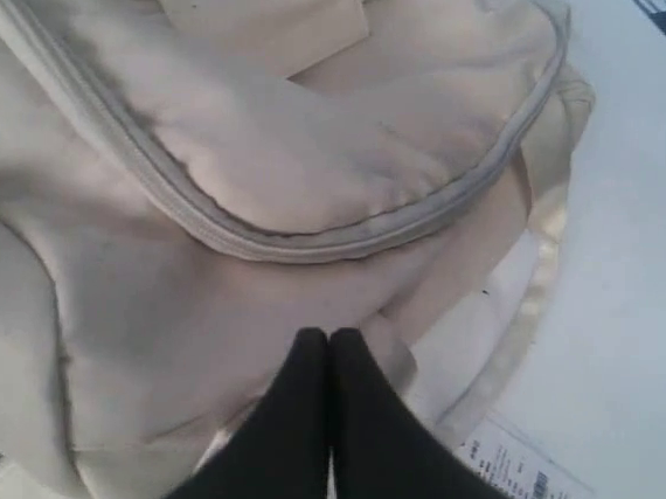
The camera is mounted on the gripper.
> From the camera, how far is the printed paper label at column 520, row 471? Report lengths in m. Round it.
0.39 metres
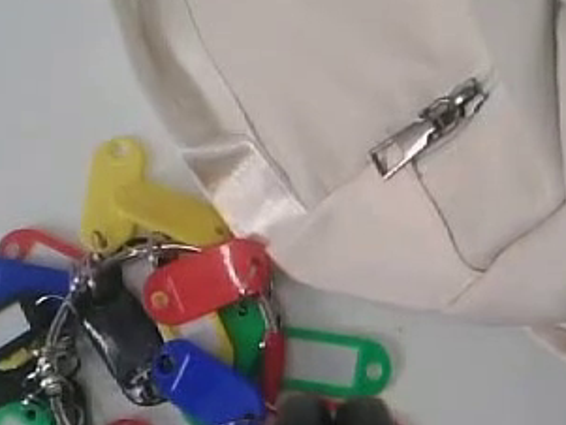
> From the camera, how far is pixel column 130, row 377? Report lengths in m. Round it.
0.33 metres
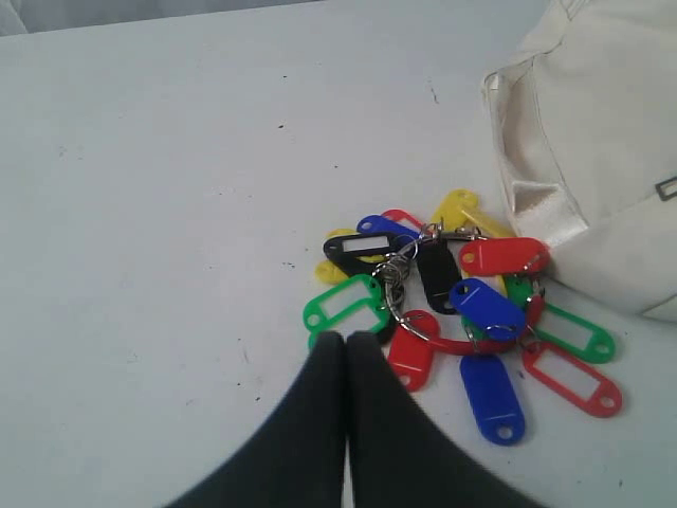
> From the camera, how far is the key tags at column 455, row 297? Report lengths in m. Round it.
0.28 metres
